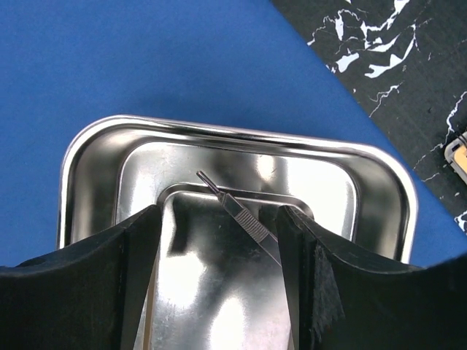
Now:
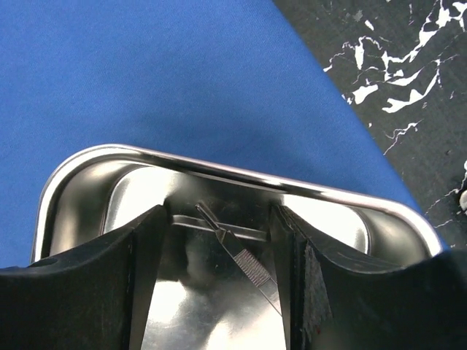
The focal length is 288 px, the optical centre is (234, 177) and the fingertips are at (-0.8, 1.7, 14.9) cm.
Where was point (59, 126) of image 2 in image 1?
[76, 113]
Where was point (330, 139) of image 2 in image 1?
[318, 105]
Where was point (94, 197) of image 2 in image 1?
[106, 171]
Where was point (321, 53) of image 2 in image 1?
[304, 28]
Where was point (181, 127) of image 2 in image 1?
[182, 105]
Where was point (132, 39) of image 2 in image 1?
[134, 31]
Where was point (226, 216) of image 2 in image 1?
[225, 179]
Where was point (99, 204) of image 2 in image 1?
[111, 178]
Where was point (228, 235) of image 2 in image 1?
[228, 198]
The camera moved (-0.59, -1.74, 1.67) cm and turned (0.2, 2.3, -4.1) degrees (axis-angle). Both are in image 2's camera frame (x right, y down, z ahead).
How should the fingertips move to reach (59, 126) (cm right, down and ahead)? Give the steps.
Match in image 1: (76, 113)
Lens distortion: small
Corrected for the turn = (76, 113) rotated by (-0.2, -2.3, 4.1) degrees = (66, 101)
Shift in y = 101 - 126 = -25 px
Pixels from centre = 101 - 177 = -76 px
Depth = (focal length × move down - pixels from centre × move ahead) / shift = (288 × (-1.74) - (-76) × 1.67) / (-25) = (-501.12 - (-126.92)) / (-25) = -374.2 / (-25) = 15.0 cm
Right of the camera = (x - centre x) × depth / focal length = (59 - 234) × 15.0 / 288 = -9.1 cm
Down from the camera = (y - centre y) × depth / focal length = (126 - 177) × 15.0 / 288 = -2.7 cm
From the fingertips = (right, down, depth) - fingertips = (-9.1, -2.7, 15.0) - (-0.8, 1.7, 14.9) = (-8.3, -4.4, 0.1) cm
Between the fingers? no
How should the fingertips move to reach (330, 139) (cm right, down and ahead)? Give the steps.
Match in image 1: (318, 105)
Lens distortion: small
Corrected for the turn = (318, 105) rotated by (-0.2, -2.3, 4.1) degrees = (310, 113)
Shift in y = 113 - 139 = -26 px
Pixels from centre = 113 - 177 = -64 px
Depth = (focal length × move down - pixels from centre × move ahead) / shift = (288 × (-1.74) - (-64) × 1.67) / (-26) = (-501.12 - (-106.88)) / (-26) = -394.24 / (-26) = 15.2 cm
Right of the camera = (x - centre x) × depth / focal length = (330 - 234) × 15.2 / 288 = 5.1 cm
Down from the camera = (y - centre y) × depth / focal length = (139 - 177) × 15.2 / 288 = -2.0 cm
From the fingertips = (right, down, depth) - fingertips = (5.1, -2.0, 15.2) - (-0.8, 1.7, 14.9) = (5.9, -3.7, 0.3) cm
Between the fingers? no
